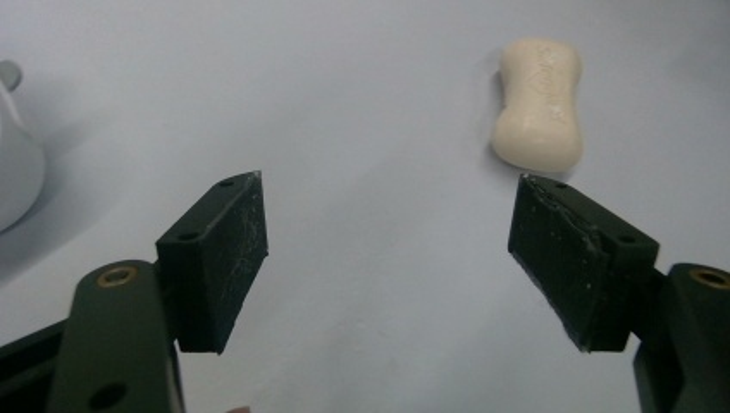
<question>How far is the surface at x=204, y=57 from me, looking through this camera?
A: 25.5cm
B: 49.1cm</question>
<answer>A</answer>
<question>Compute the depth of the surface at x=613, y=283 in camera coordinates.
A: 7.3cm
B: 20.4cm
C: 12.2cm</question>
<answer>A</answer>
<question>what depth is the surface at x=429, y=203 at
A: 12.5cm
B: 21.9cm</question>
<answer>B</answer>
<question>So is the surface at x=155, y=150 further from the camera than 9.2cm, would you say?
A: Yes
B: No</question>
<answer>A</answer>
